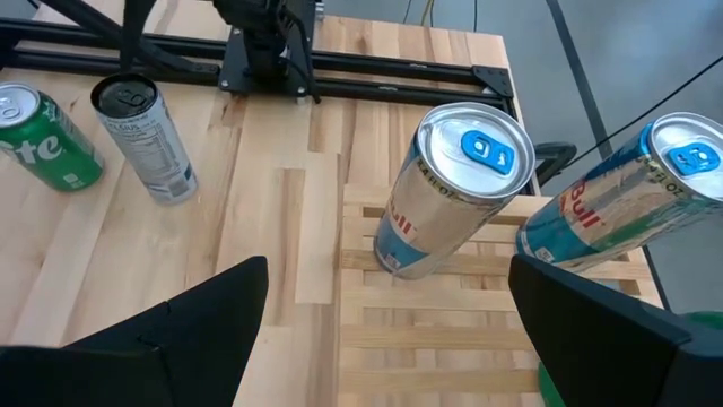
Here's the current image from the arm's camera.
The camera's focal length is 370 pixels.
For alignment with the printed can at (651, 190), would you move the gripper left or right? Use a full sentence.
Horizontally, the printed can at (651, 190) is offset from the gripper to the right.
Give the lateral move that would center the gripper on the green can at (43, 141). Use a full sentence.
The arm's lateral step to align the jaws with the green can at (43, 141) is 32 centimeters left.
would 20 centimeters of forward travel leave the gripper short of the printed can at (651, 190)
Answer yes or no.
no
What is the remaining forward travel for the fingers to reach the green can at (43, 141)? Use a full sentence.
To be level with the green can at (43, 141), the gripper must still advance 26 centimeters.
